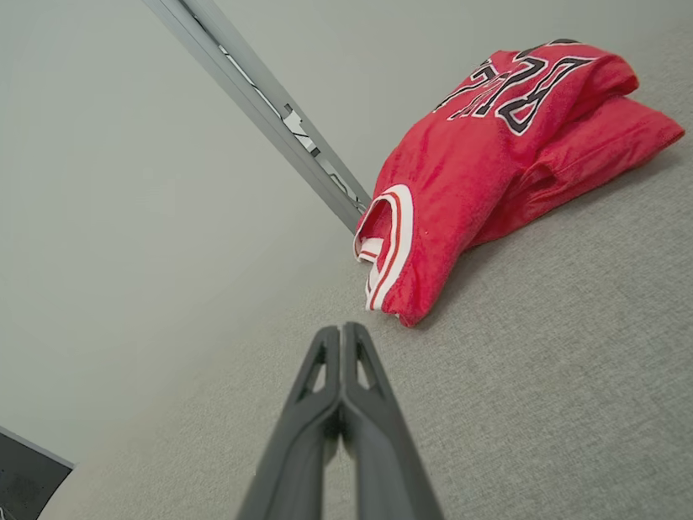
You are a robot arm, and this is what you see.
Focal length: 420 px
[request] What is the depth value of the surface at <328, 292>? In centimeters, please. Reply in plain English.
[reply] Seen from the camera, the surface at <328, 292> lies at a depth of 40.7 cm.
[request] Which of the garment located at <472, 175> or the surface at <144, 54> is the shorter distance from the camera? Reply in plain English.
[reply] Of the garment located at <472, 175> and the surface at <144, 54>, the lower depth value goes to the garment located at <472, 175>.
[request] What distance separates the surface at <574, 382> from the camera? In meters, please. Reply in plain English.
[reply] The surface at <574, 382> has a depth from the camera of 0.179 m.
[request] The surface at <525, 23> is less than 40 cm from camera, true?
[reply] no
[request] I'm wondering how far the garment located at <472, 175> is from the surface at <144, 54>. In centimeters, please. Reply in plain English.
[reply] The real-world distance between the surface at <144, 54> and the garment located at <472, 175> is approximately 58.5 cm.
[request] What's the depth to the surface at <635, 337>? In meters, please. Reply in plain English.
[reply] The surface at <635, 337> sits 0.177 m from the camera.
